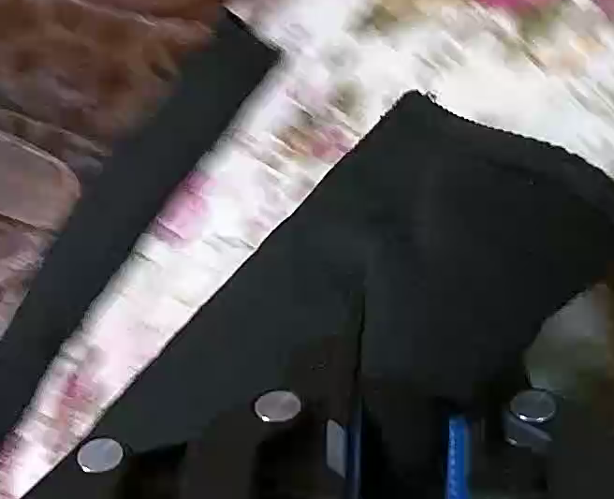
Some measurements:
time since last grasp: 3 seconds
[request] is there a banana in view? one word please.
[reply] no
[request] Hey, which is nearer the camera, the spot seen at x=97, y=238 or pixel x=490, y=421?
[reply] pixel x=490, y=421
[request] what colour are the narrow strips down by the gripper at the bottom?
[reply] they're blue.
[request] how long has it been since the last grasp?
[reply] it's been 3 seconds since the last grasp.
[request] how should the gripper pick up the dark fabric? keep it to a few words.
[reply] pinch an edge and lift gently
